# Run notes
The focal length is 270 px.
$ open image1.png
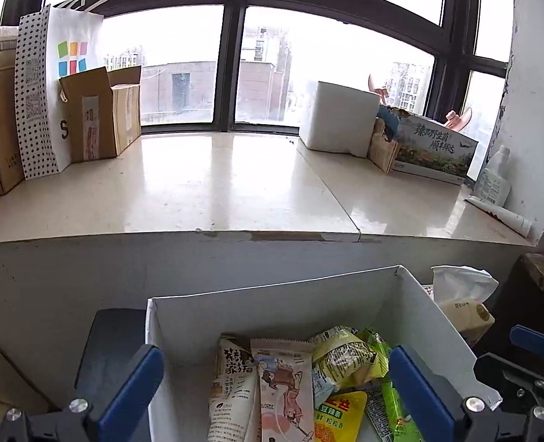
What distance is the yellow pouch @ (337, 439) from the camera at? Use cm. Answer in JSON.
{"answer_cm": 20.7}

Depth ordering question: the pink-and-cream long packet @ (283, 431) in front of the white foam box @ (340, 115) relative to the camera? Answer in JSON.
{"answer": true}

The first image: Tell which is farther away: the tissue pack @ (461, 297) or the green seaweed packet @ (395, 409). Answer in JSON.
{"answer": "tissue pack"}

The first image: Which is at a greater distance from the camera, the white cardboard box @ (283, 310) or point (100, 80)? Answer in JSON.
{"answer": "point (100, 80)"}

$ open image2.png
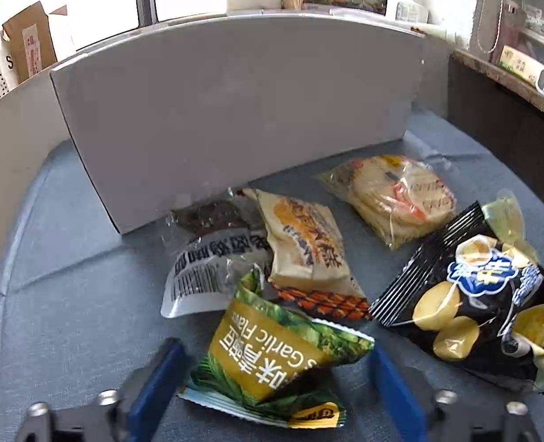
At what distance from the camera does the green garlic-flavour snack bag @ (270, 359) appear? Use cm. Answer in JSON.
{"answer_cm": 8.2}

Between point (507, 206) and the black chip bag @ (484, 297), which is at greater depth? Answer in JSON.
{"answer": "point (507, 206)"}

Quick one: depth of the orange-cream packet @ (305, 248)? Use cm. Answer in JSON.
{"answer_cm": 12.0}

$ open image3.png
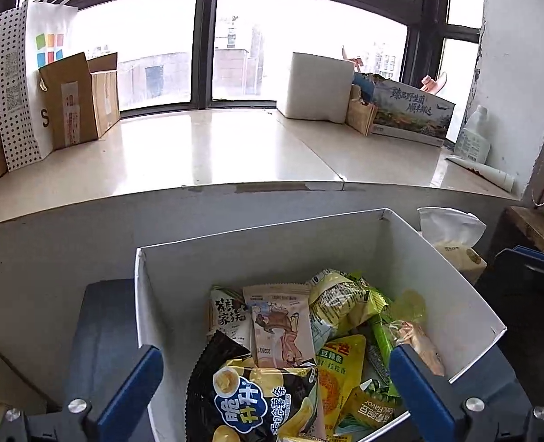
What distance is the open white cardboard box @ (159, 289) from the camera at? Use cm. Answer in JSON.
{"answer_cm": 25.2}

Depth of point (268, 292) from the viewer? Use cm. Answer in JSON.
{"answer_cm": 27.1}

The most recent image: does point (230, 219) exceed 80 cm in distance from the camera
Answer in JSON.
{"answer": false}

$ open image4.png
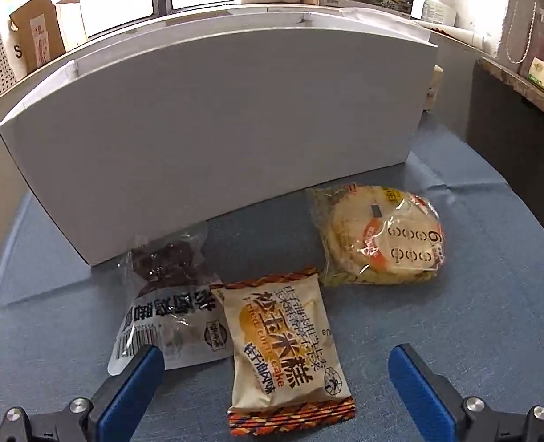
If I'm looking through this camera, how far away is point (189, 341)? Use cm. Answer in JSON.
{"answer_cm": 12.1}

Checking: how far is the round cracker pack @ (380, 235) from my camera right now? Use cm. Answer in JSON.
{"answer_cm": 15.2}

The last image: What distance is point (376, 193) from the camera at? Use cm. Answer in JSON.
{"answer_cm": 17.9}

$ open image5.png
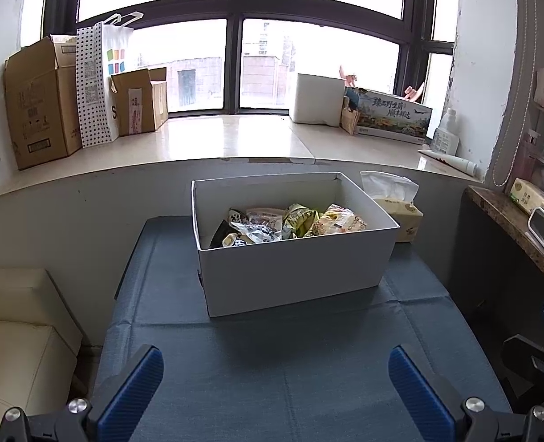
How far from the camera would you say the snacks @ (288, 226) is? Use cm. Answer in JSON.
{"answer_cm": 47.5}

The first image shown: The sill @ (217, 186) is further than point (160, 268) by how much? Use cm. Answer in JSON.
{"answer_cm": 10.4}

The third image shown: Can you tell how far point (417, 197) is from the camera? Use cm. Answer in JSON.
{"answer_cm": 39.9}

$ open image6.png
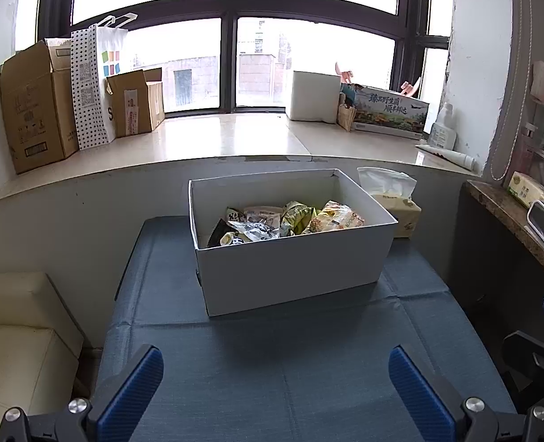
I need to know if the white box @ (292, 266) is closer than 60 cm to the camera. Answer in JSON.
{"answer": true}

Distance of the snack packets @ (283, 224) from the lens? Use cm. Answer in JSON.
{"answer_cm": 47.6}

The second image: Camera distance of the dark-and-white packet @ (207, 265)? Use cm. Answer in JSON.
{"answer_cm": 13.0}

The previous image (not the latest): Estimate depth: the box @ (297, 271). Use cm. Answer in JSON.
{"answer_cm": 36.0}

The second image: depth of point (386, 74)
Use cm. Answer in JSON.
{"answer_cm": 19.6}

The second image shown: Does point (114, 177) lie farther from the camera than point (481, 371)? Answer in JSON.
{"answer": true}

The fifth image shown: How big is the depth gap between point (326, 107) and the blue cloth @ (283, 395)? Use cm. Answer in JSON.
{"answer_cm": 60.4}

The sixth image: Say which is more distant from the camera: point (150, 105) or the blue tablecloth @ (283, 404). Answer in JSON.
{"answer": "point (150, 105)"}

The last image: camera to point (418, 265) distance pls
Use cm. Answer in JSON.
{"answer_cm": 47.9}

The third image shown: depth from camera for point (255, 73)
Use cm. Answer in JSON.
{"answer_cm": 77.5}

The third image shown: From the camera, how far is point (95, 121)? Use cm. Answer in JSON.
{"answer_cm": 48.8}

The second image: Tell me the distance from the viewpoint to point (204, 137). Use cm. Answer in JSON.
{"answer_cm": 16.0}

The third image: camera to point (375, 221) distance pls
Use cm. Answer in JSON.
{"answer_cm": 32.3}

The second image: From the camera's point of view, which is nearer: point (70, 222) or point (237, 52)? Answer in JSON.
{"answer": "point (237, 52)"}

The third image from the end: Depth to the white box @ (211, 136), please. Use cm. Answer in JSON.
{"answer_cm": 14.5}

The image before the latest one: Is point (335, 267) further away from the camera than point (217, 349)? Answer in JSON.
{"answer": true}

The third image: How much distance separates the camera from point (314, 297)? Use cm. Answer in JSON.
{"answer_cm": 27.3}

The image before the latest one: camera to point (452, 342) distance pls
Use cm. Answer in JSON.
{"answer_cm": 33.1}

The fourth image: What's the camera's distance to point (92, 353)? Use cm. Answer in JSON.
{"answer_cm": 12.1}

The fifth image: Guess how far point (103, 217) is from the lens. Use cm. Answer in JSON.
{"answer_cm": 56.8}

